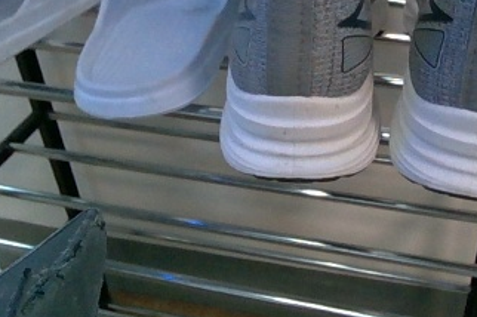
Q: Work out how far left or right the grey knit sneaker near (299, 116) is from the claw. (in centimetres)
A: 1.0 cm left
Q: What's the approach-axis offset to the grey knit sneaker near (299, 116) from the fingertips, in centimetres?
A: approximately 16.4 cm
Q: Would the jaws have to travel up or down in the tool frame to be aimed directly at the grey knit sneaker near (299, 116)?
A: down
